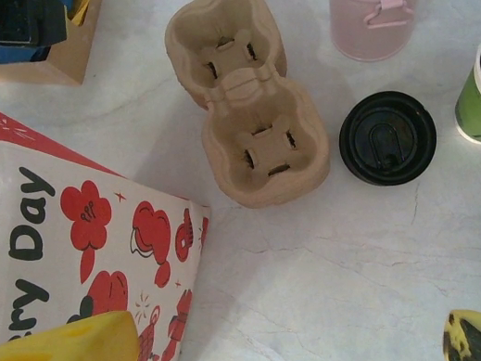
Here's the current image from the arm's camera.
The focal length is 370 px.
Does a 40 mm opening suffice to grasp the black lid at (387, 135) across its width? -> no
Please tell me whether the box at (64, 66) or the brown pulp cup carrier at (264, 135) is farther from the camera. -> As for the box at (64, 66) and the brown pulp cup carrier at (264, 135), the farther away is the box.
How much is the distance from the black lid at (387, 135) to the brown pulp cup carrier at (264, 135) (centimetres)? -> Measured point to point, the black lid at (387, 135) and the brown pulp cup carrier at (264, 135) are 12.3 cm apart.
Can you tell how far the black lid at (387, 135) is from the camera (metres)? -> The black lid at (387, 135) lies at roughly 0.364 m from the camera.
